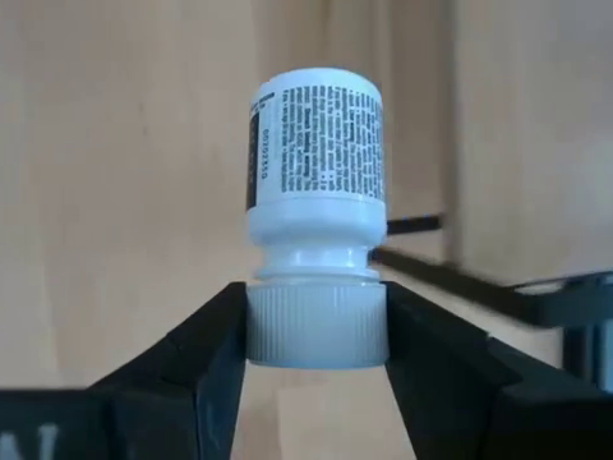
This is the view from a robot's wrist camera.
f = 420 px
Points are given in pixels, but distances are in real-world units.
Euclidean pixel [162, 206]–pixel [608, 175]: 21.8 cm
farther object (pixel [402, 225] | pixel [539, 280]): Pixel [402, 225]
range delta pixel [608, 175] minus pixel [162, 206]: -9.2 cm
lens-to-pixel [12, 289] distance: 22.9 cm
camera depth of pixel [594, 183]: 15.6 cm
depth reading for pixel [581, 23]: 14.7 cm
